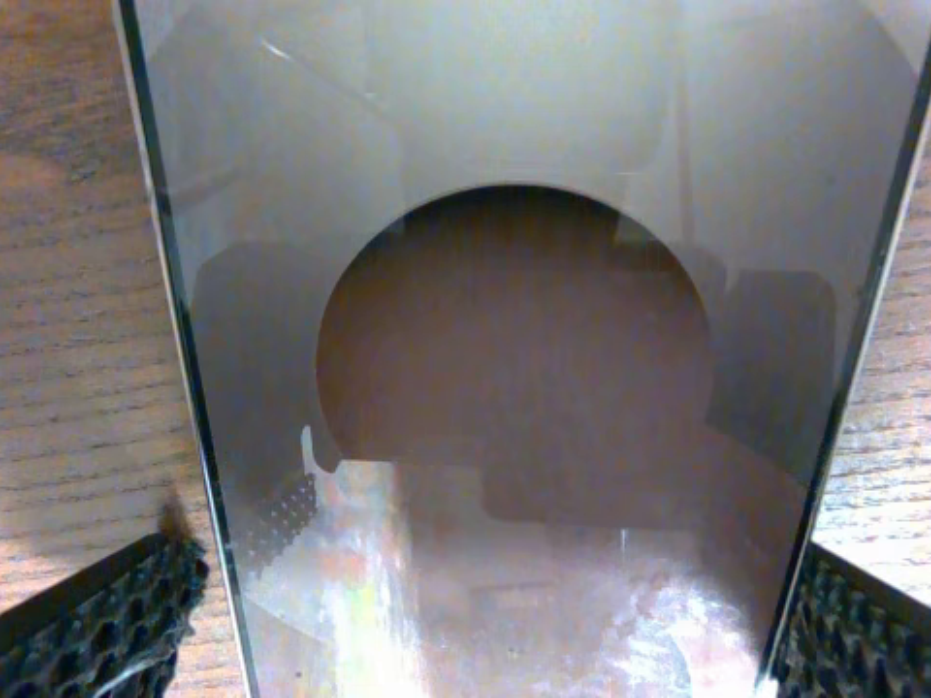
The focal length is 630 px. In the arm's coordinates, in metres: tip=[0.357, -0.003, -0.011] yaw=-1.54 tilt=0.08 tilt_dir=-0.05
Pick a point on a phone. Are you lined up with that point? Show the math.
Phone: pixel (514, 291)
Where the gripper would land: (474, 571)
Error right in the picture ≈ 0.005 m
Error up in the picture ≈ 0.045 m
Picture right, in the arm's axes = (cos(yaw), sin(yaw)) = (cos(-1.54), sin(-1.54)) = (0.031, -1.000)
Picture up, in the arm's axes = (-sin(yaw), cos(yaw)) = (1.000, 0.031)
Move = error right × picture right + error up × picture up = 0.005 × (0.031, -1.000) + 0.045 × (1.000, 0.031) = (0.045, -0.004) m
Goal = tip + move = (0.357, -0.003) + (0.045, -0.004) = (0.402, -0.007) m
Distance to move = √(0.045² + (-0.004)²) = 0.045 m
Lined up (within 0.02 m)? 0.045 ≥ 0.02, so no
